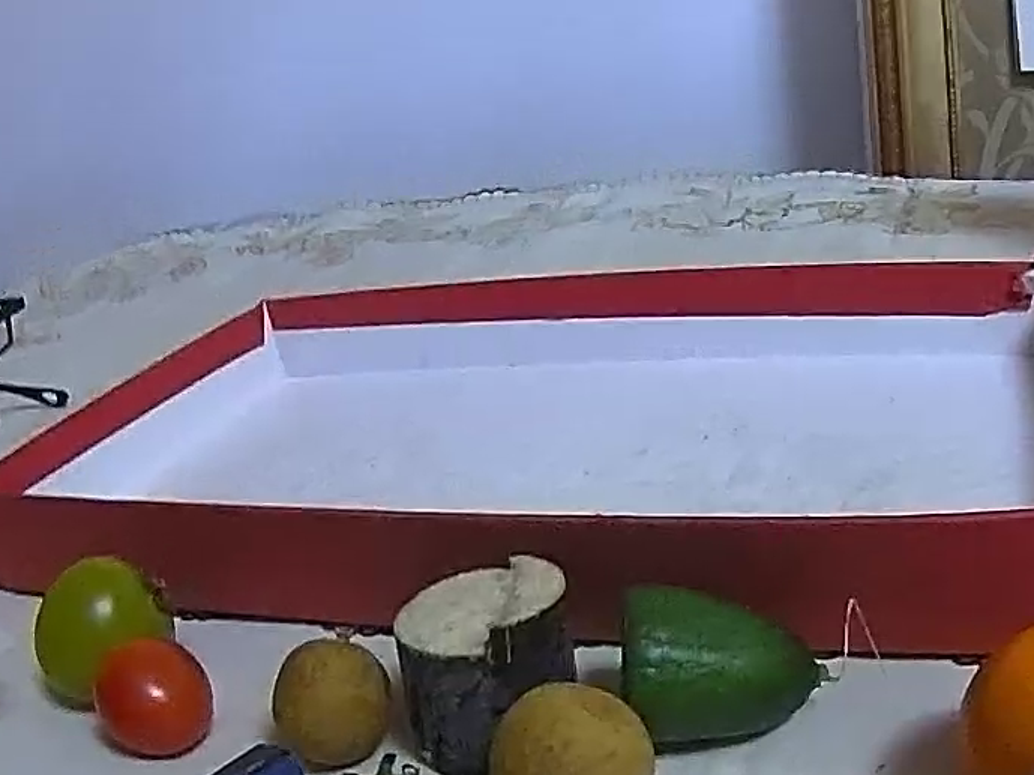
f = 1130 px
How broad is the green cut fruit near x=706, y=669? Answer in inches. 1.1 inches.
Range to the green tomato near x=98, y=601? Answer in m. 0.234 metres.
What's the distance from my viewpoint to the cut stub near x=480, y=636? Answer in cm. 20.5 centimetres.
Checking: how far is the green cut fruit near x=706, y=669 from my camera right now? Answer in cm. 20.3 centimetres.
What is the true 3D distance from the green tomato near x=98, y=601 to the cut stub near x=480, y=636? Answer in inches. 4.0 inches.
